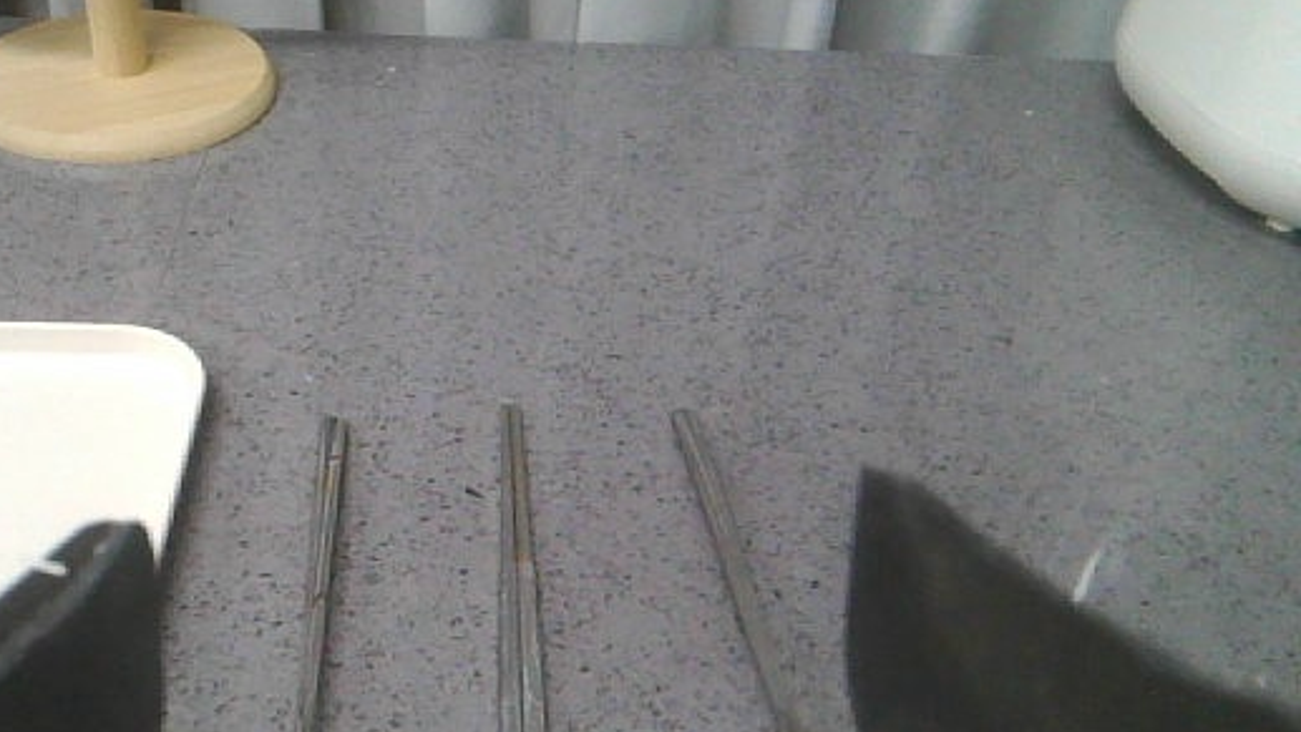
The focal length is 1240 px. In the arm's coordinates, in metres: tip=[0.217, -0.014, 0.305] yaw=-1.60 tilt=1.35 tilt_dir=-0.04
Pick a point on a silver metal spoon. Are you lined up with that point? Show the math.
Silver metal spoon: pixel (761, 672)
Where the gripper would land if lowered vertically: below the picture
Error right in the picture ~ 0.075 m
Error up in the picture ~ 0.149 m
Picture right, in the arm's axes = (cos(yaw), sin(yaw)) = (cos(-1.60), sin(-1.60)) = (-0.029, -1.000)
Picture up, in the arm's axes = (-sin(yaw), cos(yaw)) = (1.000, -0.029)
Move = error right * picture right + error up * picture up = 0.075 * (-0.029, -1.000) + 0.149 * (1.000, -0.029) = (0.147, -0.079) m
New position = tip + move = (0.217, -0.014) + (0.147, -0.079) = (0.364, -0.093) m
Distance to move = sqrt(0.147**2 + (-0.079)**2) = 0.167 m
Lined up (within 0.02 m)? 0.167 >= 0.02, so no
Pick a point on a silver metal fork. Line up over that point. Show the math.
Silver metal fork: pixel (313, 698)
Where the gripper would land if lowered vertically: below the picture
Error right in the picture ~ -0.050 m
Error up in the picture ~ 0.137 m
Picture right, in the arm's axes = (cos(yaw), sin(yaw)) = (cos(-1.60), sin(-1.60)) = (-0.029, -1.000)
Picture up, in the arm's axes = (-sin(yaw), cos(yaw)) = (1.000, -0.029)
Move = error right * picture right + error up * picture up = -0.050 * (-0.029, -1.000) + 0.137 * (1.000, -0.029) = (0.138, 0.046) m
New position = tip + move = (0.217, -0.014) + (0.138, 0.046) = (0.355, 0.032) m
Distance to move = sqrt(0.138**2 + 0.046**2) = 0.145 m
Lined up to begin with (within 0.02 m)? 0.145 >= 0.02, so no
